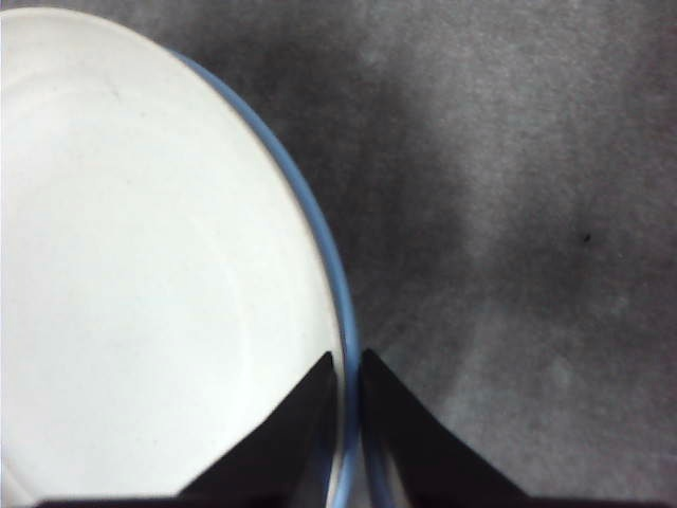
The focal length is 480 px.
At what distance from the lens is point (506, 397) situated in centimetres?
15.2

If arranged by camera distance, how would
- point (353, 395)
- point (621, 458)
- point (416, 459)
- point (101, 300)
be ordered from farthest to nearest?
point (101, 300), point (621, 458), point (353, 395), point (416, 459)

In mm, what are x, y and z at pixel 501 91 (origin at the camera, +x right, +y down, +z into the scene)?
(52, -54, 162)

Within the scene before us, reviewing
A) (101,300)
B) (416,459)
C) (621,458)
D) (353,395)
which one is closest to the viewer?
(416,459)

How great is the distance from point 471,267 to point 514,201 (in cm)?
2.6

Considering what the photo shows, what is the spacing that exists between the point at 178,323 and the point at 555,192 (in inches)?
5.03

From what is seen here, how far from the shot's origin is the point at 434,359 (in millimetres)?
160

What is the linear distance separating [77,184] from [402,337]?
0.390 ft

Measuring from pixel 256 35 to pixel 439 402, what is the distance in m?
0.16

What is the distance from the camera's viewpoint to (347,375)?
114 mm

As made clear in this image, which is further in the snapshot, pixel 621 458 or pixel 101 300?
pixel 101 300

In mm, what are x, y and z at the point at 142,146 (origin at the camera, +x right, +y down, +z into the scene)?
(-61, -32, 144)

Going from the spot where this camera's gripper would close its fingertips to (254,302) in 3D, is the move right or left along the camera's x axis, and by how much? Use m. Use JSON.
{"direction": "left", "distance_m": 0.029}

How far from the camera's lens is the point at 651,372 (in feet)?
0.46

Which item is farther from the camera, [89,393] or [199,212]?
[89,393]

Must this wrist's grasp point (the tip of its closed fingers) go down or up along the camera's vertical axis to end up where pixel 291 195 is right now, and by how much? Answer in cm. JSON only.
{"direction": "up", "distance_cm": 4.4}

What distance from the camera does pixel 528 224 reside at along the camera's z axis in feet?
0.51

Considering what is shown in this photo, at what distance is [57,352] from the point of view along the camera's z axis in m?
0.17

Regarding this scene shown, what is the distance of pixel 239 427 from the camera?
5.95 inches

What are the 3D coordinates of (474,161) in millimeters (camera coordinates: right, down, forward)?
(43, -31, 162)

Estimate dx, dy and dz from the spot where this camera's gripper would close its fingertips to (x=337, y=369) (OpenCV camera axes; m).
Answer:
(-0.003, -0.002, -0.012)

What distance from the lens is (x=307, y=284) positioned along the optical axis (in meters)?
0.13

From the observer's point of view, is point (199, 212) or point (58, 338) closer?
point (199, 212)

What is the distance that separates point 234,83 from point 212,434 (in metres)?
0.14

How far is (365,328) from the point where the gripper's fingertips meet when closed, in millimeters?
47

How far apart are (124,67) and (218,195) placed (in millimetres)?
43

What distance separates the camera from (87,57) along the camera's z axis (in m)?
0.14
